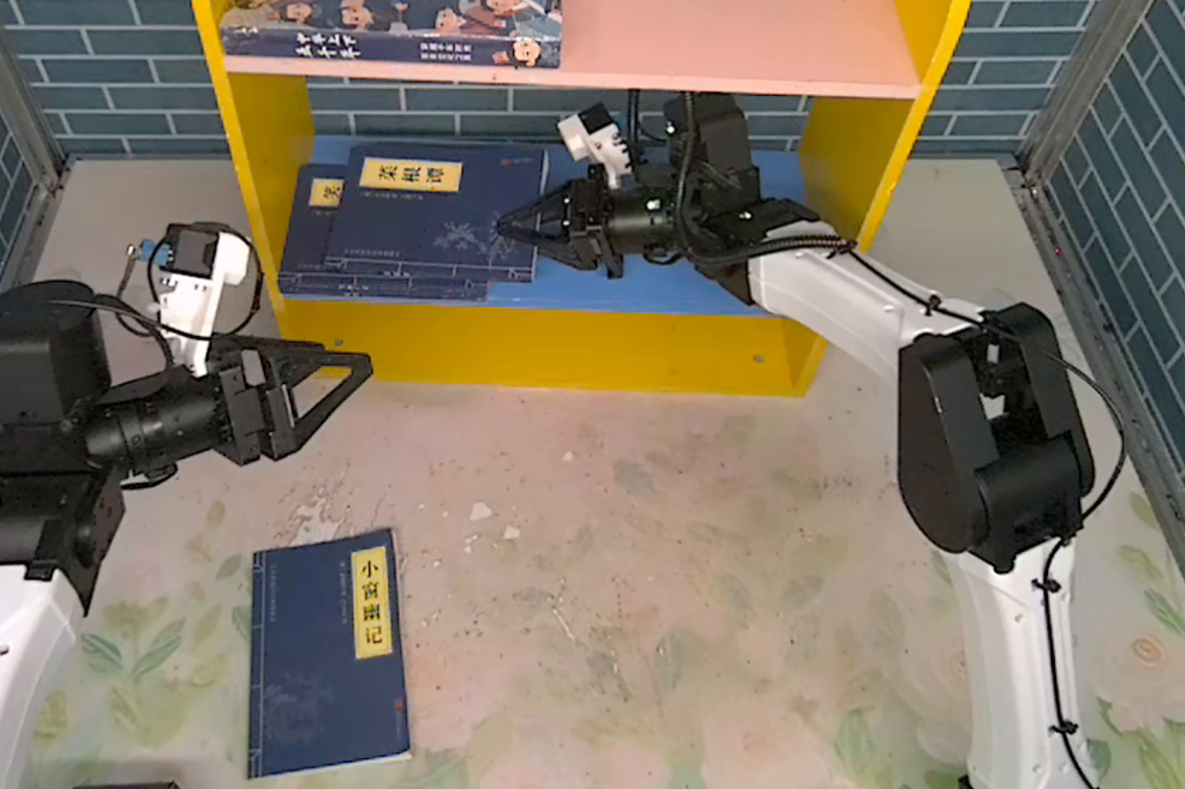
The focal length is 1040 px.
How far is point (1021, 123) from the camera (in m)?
1.256
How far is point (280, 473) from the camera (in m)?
0.979
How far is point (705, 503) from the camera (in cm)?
96.5
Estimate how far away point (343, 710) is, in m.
0.828
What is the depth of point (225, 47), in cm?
72.9
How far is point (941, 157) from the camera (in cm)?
127.0
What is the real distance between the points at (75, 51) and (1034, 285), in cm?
110.3
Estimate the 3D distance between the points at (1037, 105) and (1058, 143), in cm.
5.9
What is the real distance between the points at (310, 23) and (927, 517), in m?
0.509
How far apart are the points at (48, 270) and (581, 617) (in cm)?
69.7
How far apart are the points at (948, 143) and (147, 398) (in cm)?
103.0
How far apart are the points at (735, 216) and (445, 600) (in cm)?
41.4
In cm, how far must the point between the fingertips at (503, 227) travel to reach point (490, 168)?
6.1
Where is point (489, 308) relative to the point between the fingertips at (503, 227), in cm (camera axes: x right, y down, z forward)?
-1.3, 7.2, 0.8
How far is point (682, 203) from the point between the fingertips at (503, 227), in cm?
17.7
